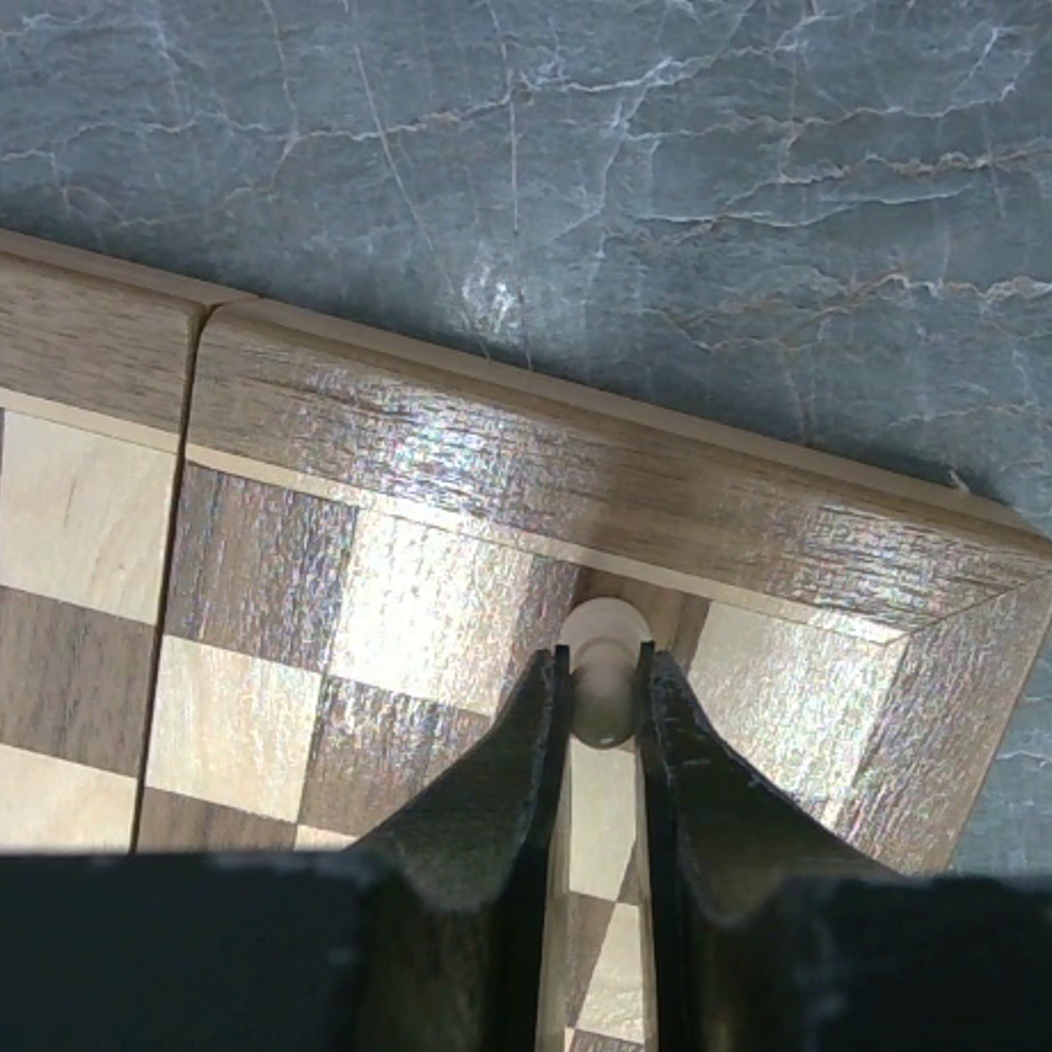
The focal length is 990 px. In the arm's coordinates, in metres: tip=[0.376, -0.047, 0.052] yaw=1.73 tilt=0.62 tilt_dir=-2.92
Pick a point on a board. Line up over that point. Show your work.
Board: pixel (550, 458)
Where the gripper would land: (619, 593)
Offset right in the image ≈ -0.009 m
Offset up in the image ≈ 0.031 m
Image right, in the arm's axes = (cos(yaw), sin(yaw)) = (cos(1.73), sin(1.73)) = (-0.159, 0.987)
Image up, in the arm's axes = (-sin(yaw), cos(yaw)) = (-0.987, -0.159)
Move = offset right × image right + offset up × image up = -0.009 × (-0.159, 0.987) + 0.031 × (-0.987, -0.159) = (-0.029, -0.014) m
New position = tip + move = (0.376, -0.047) + (-0.029, -0.014) = (0.347, -0.061) m
Length of the move = √((-0.029)² + (-0.014)²) = 0.032 m
Lined up to begin with (within 0.02 m)? 0.032 ≥ 0.02, so no
